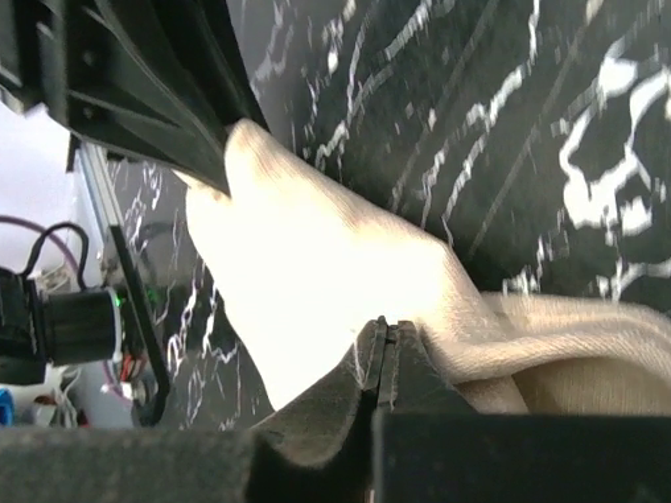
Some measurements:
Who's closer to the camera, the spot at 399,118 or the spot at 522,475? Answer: The spot at 522,475.
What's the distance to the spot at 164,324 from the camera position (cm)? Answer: About 45 centimeters.
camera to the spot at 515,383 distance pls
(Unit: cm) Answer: About 14 centimeters.
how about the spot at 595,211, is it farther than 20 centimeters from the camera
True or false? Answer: False.
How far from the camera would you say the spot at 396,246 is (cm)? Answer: About 17 centimeters.
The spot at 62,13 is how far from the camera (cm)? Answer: About 21 centimeters.
